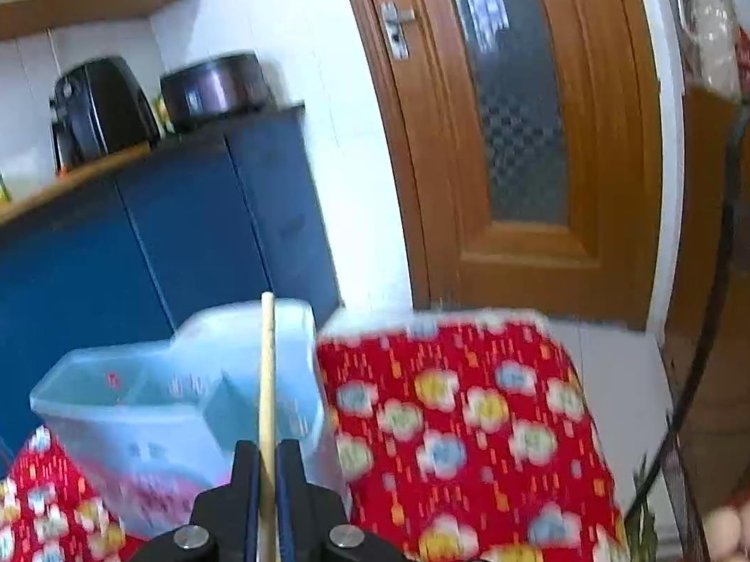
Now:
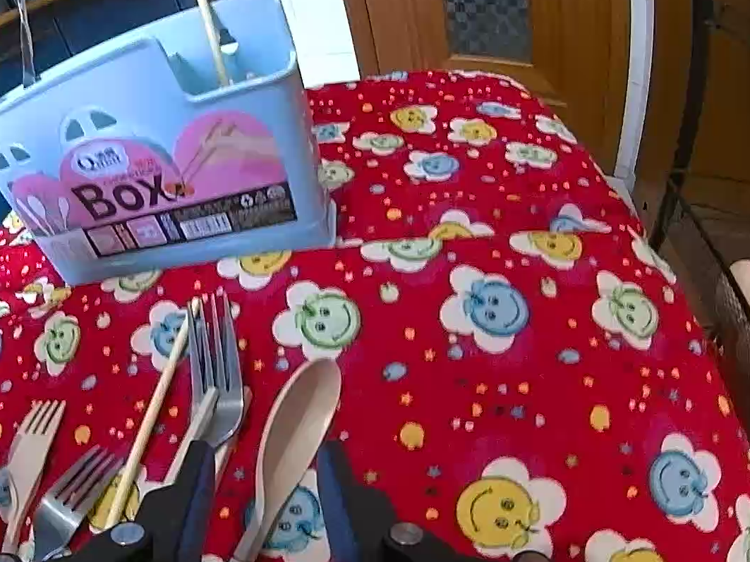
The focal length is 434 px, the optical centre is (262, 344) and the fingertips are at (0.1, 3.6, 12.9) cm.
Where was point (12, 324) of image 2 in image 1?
[73, 550]
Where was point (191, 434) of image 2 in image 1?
out of view
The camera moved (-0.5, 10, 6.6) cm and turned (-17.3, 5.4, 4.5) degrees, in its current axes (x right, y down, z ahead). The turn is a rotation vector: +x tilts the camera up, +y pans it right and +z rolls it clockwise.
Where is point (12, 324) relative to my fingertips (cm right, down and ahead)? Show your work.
In image 1: (73, 550)
Lens distortion: too large to triangulate
Estimated depth ≈ 25.6 cm
Right of the camera ≈ -16.8 cm
Down from the camera ≈ -1.3 cm
From the fingertips = (right, down, depth) - fingertips = (-16.8, -1.3, 25.6) - (0.1, 3.6, 12.9) = (-16.9, -4.9, 12.7) cm
Between the fingers? no
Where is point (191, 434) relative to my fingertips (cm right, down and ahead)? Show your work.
In image 1: out of view, so can't triangulate
Estimated depth ≈ 16.4 cm
Right of the camera ≈ -2.8 cm
Down from the camera ≈ 3.5 cm
From the fingertips = (right, down, depth) - fingertips = (-2.8, 3.5, 16.4) - (0.1, 3.6, 12.9) = (-2.9, -0.1, 3.5) cm
Between the fingers? no
